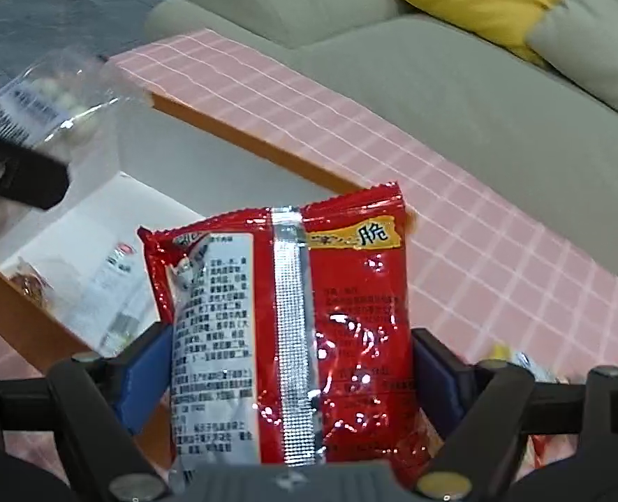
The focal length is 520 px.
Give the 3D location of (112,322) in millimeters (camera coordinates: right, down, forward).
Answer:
(-152, 57, 385)

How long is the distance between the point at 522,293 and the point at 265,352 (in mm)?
426

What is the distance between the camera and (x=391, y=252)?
0.14 m

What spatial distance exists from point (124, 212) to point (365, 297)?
388 mm

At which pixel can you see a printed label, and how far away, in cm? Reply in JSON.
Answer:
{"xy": [112, 281], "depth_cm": 41.4}

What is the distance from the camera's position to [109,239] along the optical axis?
1.469 feet

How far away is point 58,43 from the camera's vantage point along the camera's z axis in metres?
1.47

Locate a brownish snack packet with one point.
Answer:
(31, 288)

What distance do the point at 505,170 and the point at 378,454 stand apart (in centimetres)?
59.1

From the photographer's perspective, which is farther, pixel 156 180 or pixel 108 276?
pixel 156 180

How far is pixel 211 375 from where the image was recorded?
0.12 meters

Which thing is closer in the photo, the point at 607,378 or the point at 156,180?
the point at 607,378

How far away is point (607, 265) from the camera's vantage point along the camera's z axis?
0.56m

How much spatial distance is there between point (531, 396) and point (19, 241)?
1.448ft

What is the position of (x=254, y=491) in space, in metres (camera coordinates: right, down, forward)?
(-0.006, 0.028, 0.057)

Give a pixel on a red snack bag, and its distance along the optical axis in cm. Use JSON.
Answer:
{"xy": [293, 322], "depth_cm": 12.7}

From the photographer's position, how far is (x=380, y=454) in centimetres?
11.8

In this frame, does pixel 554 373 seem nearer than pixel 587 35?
Yes

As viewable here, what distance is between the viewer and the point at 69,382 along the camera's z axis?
3.27 inches

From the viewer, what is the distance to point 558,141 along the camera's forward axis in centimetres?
70.0
